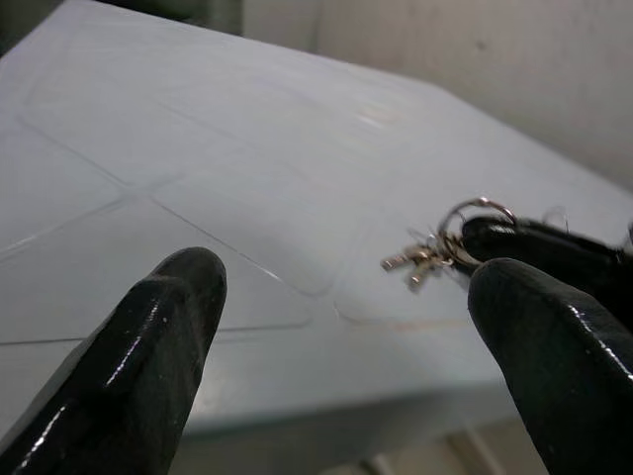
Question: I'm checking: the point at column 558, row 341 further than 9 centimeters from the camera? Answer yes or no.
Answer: no

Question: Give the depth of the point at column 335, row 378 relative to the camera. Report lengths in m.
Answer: 0.15 meters

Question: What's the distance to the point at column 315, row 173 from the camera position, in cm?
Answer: 30 centimeters

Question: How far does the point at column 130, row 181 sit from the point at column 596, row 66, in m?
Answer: 0.97 meters

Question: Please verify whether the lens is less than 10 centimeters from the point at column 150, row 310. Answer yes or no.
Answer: yes

